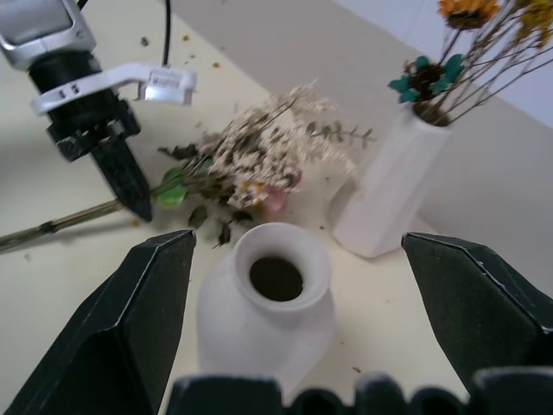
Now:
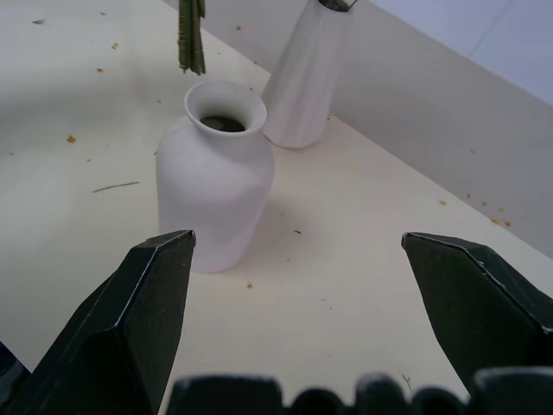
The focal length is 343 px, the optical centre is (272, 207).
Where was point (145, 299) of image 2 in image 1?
on the gripper
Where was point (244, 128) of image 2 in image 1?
[300, 280]
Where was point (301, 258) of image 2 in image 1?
hidden
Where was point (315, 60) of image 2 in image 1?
[403, 171]
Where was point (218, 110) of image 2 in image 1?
[274, 254]
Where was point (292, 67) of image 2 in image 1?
[374, 175]
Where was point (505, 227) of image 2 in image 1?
out of view
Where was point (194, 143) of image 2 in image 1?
[239, 300]
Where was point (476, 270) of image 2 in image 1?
on the gripper
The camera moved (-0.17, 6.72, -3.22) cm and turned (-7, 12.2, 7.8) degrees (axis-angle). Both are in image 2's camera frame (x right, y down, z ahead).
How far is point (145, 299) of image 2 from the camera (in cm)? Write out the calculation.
Match in image 1: it moves with the camera, so can't triangulate
Estimated depth ≈ 6.7 cm
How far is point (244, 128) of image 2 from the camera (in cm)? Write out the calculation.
Match in image 1: (300, 280)
Lens distortion: small
Corrected for the turn = (300, 280) rotated by (7, -12.2, -7.8) degrees = (234, 238)
Parallax in y = 238 − 128 = 110 px
Pixels from centre = 238 − 207 = 31 px
Depth = (focal length × move down − pixels from centre × move ahead) / parallax = (343 × 6.72 − 31 × (-3.22)) / 110 = (2304.96 − (-99.82)) / 110 = 2404.78 / 110 = 21.9 cm
